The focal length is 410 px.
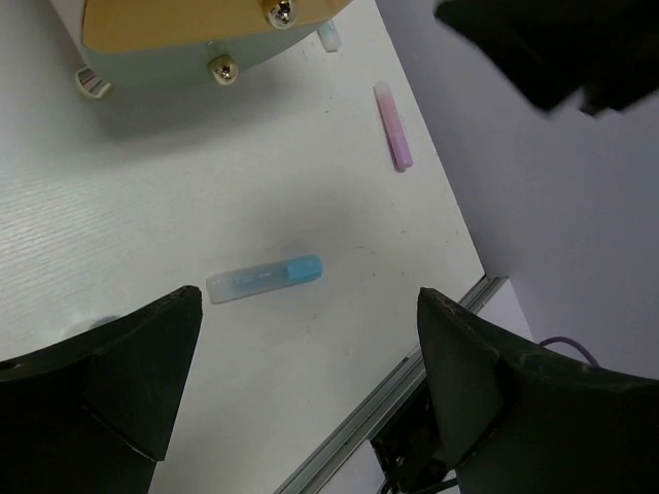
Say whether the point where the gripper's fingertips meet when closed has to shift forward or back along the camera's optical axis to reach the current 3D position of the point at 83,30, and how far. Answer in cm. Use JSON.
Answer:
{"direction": "forward", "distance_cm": 5.3}

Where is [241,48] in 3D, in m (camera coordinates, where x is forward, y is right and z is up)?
(0.311, -0.062, 0.156)

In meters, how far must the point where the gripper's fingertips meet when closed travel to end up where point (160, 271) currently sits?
0.206

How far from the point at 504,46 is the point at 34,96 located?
0.305 metres

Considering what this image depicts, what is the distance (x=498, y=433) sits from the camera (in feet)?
0.256

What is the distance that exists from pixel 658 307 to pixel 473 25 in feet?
1.779

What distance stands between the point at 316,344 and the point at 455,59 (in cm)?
46.0

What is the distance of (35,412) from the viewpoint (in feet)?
0.214

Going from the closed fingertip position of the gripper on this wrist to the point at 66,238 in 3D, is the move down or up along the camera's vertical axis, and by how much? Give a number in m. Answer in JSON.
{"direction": "up", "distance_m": 0.026}

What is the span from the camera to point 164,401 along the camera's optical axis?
0.116 m

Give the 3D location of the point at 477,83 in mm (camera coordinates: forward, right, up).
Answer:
(577, 224, 240)

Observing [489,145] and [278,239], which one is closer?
[278,239]

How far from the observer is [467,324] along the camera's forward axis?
4.06 inches

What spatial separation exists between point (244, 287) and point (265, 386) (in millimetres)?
90

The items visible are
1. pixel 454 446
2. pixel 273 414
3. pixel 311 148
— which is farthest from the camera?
pixel 311 148

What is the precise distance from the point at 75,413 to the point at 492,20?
225mm

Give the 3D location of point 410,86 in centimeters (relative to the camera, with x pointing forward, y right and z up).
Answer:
(63.9, 14.0, 26.0)

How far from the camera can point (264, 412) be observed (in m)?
0.351

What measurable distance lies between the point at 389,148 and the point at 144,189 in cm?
32.5

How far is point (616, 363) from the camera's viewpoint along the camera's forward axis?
0.606m

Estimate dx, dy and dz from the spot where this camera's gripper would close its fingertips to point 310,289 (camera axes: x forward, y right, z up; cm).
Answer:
(25.7, -0.6, -2.2)

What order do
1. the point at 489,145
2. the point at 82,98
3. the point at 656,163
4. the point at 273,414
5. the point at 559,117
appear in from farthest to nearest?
the point at 489,145, the point at 559,117, the point at 656,163, the point at 273,414, the point at 82,98

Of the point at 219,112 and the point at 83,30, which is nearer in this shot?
the point at 83,30

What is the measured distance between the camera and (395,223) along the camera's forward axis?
0.512 meters

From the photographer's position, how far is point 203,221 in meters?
0.346

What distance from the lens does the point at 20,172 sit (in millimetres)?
268

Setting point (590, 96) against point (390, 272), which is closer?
point (590, 96)
